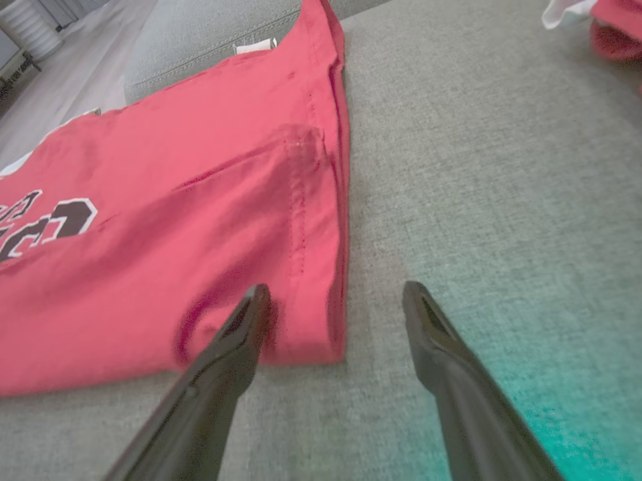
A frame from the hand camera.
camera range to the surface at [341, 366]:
95 mm
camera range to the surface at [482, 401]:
63 mm
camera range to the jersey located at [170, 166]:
180 mm
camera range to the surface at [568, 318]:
82 mm
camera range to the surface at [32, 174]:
260 mm
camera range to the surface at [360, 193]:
129 mm
